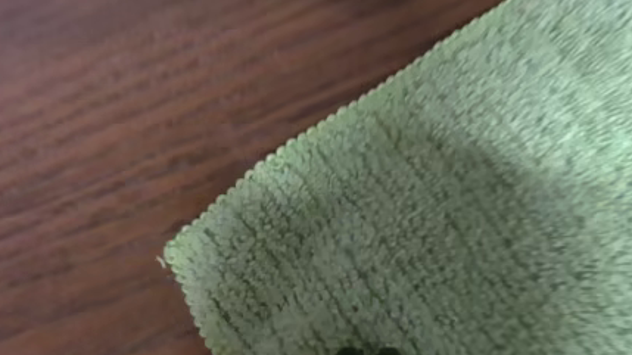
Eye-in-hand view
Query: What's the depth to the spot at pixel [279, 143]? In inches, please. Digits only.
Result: 4.6
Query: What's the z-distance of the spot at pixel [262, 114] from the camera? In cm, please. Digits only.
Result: 12.1
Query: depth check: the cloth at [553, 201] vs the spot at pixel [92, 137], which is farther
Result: spot at pixel [92, 137]
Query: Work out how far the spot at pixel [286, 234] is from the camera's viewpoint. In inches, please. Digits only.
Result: 4.3
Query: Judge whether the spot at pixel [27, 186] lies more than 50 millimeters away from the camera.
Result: Yes
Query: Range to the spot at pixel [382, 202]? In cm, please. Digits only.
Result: 10.7
